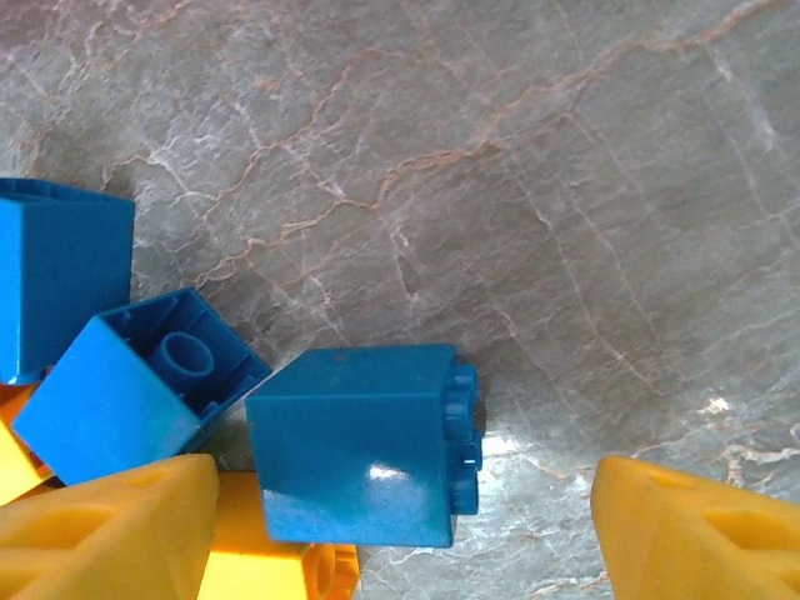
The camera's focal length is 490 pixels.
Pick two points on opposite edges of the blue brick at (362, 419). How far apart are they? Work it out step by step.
Actual span: about 4.2 cm
Opposite edges: (360, 349), (368, 544)
Span in pixels = sqrt((368 - 360)^2 + (544 - 349)^2) = 195 px
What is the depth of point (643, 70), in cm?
9.8
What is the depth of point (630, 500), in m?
0.08
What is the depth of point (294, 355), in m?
0.13
